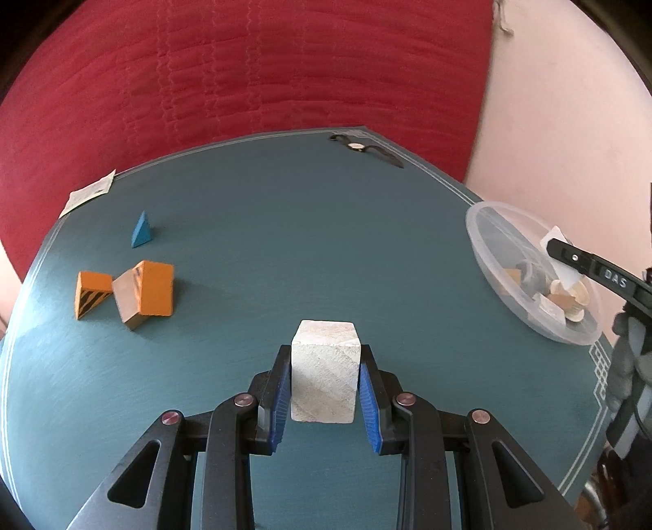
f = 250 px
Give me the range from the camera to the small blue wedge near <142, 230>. 21.9 centimetres
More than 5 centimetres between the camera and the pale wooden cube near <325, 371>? Yes
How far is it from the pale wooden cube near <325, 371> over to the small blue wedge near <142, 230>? 25.4 centimetres
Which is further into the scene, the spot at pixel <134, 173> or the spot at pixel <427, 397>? The spot at pixel <134, 173>
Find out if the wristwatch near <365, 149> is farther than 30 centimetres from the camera Yes
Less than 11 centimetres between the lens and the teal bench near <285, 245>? No
